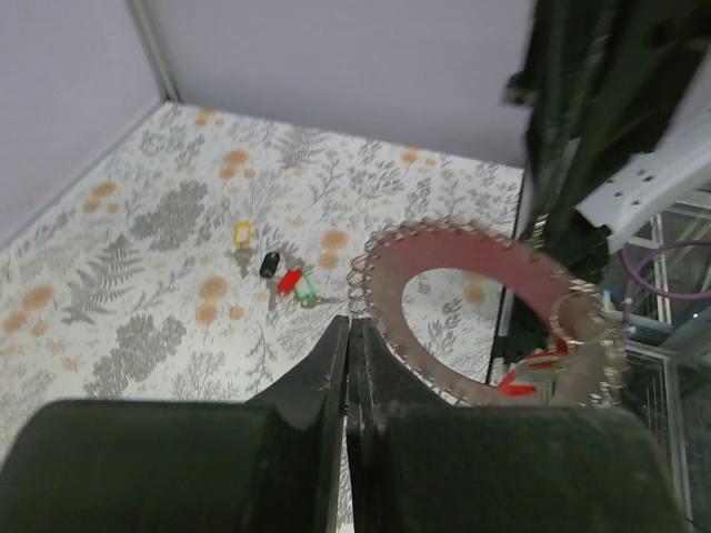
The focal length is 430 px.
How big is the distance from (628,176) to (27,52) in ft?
2.668

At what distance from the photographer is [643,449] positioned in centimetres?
3.2

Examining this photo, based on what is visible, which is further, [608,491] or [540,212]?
[540,212]

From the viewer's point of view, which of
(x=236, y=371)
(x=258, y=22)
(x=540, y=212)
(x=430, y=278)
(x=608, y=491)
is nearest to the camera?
(x=608, y=491)

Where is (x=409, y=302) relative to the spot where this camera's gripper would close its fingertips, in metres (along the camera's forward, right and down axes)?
(0.412, 0.070, 0.021)

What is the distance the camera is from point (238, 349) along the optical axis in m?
0.525

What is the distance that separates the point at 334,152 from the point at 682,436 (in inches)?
34.82

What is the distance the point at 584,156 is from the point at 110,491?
0.177 m

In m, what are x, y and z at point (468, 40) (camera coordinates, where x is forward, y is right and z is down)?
(0.646, 0.166, -0.350)

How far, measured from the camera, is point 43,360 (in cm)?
52.1

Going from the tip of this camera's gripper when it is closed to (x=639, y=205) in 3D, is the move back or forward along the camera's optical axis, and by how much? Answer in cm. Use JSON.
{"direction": "forward", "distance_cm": 26.0}

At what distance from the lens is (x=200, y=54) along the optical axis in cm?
81.9

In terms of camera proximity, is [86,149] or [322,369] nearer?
[322,369]

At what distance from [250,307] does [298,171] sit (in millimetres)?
273

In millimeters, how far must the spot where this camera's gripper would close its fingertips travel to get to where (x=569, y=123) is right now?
113

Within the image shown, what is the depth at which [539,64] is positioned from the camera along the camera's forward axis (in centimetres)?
19.8

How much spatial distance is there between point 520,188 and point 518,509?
28.57 inches

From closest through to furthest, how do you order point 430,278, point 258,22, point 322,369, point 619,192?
point 322,369, point 619,192, point 430,278, point 258,22

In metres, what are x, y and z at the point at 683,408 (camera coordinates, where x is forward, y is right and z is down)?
(0.891, 0.680, 0.284)

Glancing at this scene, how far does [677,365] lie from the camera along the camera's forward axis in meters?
0.948

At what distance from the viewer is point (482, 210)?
661 millimetres

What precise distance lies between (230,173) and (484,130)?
443mm

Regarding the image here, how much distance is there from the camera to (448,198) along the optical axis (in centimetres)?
68.0

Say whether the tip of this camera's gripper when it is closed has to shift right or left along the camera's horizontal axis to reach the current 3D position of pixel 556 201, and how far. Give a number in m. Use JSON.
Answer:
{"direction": "right", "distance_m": 0.080}

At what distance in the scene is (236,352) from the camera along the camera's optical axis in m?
0.523

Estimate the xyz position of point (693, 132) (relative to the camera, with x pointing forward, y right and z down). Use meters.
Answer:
(0.403, 0.317, -0.132)

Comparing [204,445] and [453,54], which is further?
[453,54]
